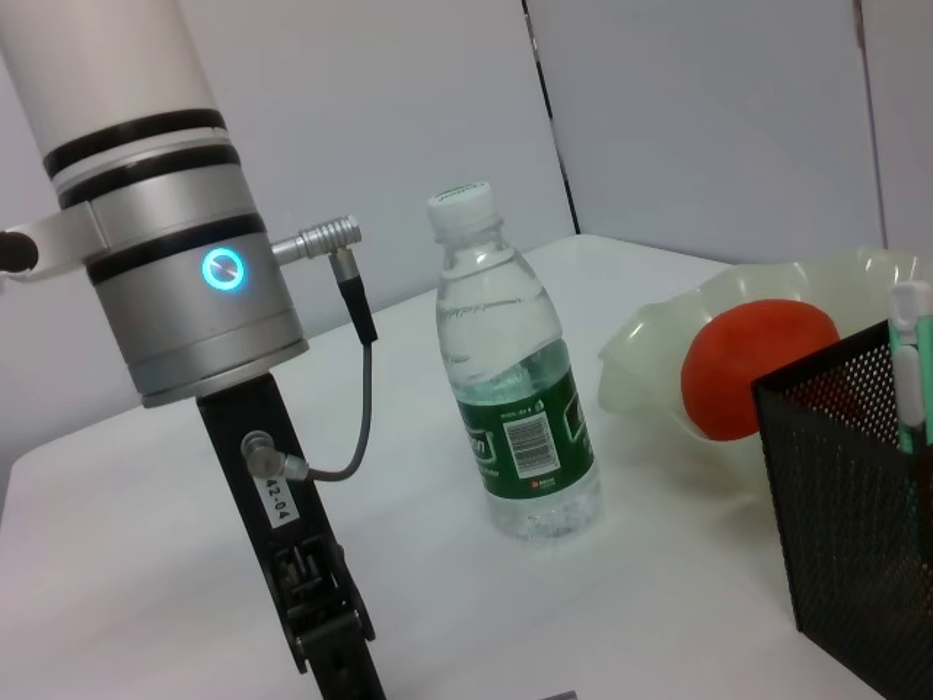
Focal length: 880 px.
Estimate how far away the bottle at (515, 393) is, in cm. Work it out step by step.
True span ≈ 17.8 cm
Opposite edges: (458, 187), (555, 537)
Span in pixels = √((555 - 458)² + (537 - 187)²) = 363 px
Distance from the camera = focal length · true span / span in pixels = 880 · 17.8 / 363 = 43.2 cm
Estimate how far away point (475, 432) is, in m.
0.425
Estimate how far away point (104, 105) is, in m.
0.254
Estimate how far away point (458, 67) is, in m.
0.874
